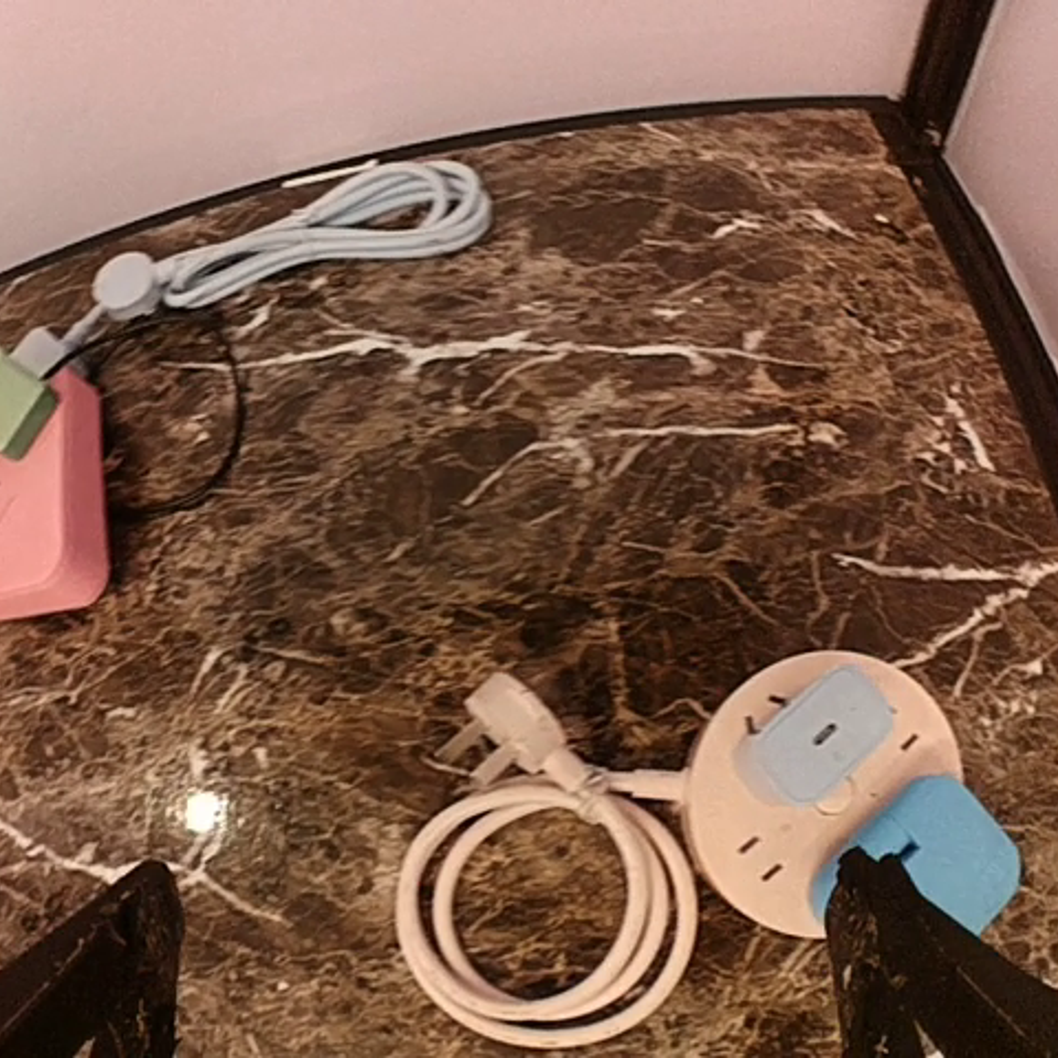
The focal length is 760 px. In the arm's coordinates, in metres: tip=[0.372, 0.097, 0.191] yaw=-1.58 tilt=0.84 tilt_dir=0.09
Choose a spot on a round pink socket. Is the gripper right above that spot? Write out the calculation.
Round pink socket: pixel (787, 827)
Going straight down, the gripper lands at: (565, 854)
Error right in the picture ≈ 0.076 m
Error up in the picture ≈ 0.006 m
Picture right, in the arm's axes = (cos(yaw), sin(yaw)) = (cos(-1.58), sin(-1.58)) = (-0.009, -1.000)
Picture up, in the arm's axes = (-sin(yaw), cos(yaw)) = (1.000, -0.009)
Move = error right × picture right + error up × picture up = 0.076 × (-0.009, -1.000) + 0.006 × (1.000, -0.009) = (0.005, -0.076) m
New position = tip + move = (0.372, 0.097) + (0.005, -0.076) = (0.377, 0.021) m
Length of the move = √(0.005² + (-0.076)²) = 0.076 m
Lined up (within 0.02 m)? 0.076 ≥ 0.02, so no
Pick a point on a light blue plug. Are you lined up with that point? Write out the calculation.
Light blue plug: pixel (821, 735)
Going straight down, the gripper lands at: (565, 854)
Error right in the picture ≈ 0.078 m
Error up in the picture ≈ 0.033 m
Picture right, in the arm's axes = (cos(yaw), sin(yaw)) = (cos(-1.58), sin(-1.58)) = (-0.009, -1.000)
Picture up, in the arm's axes = (-sin(yaw), cos(yaw)) = (1.000, -0.009)
Move = error right × picture right + error up × picture up = 0.078 × (-0.009, -1.000) + 0.033 × (1.000, -0.009) = (0.032, -0.078) m
New position = tip + move = (0.372, 0.097) + (0.032, -0.078) = (0.404, 0.019) m
Length of the move = √(0.032² + (-0.078)²) = 0.084 m
Lined up (within 0.02 m)? 0.084 ≥ 0.02, so no
